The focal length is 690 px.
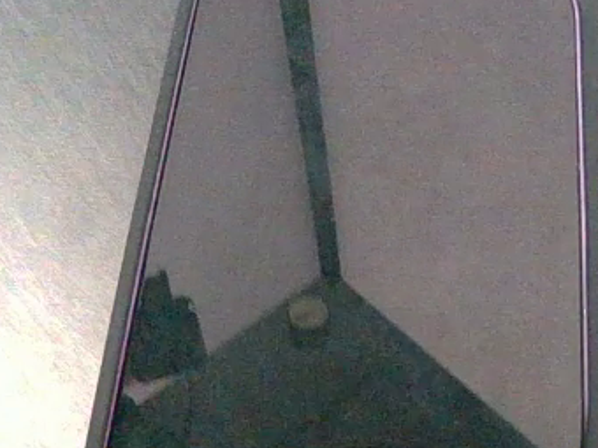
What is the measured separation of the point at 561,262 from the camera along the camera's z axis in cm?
11.9

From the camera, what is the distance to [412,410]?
101 mm

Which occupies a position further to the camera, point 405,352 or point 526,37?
point 526,37

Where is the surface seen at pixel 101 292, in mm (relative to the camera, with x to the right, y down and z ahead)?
(-42, 15, 145)

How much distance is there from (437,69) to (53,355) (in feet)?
0.322

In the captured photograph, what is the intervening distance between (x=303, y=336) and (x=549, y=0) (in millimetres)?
88

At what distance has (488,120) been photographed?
0.131 m

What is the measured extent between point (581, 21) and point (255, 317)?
0.091 meters

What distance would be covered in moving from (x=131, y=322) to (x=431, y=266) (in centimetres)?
5.0

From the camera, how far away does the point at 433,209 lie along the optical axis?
0.399 feet

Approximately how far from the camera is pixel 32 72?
0.144 m

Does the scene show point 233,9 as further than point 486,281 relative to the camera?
Yes

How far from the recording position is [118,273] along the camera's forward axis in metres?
0.142

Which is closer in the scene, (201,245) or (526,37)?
(201,245)

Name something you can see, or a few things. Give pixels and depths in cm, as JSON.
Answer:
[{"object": "phone", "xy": [357, 211], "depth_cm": 12.1}]

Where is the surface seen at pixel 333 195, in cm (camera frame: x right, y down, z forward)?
(0.6, -0.5, 12.3)

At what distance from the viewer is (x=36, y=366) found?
0.475 ft

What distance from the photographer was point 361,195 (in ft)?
0.402
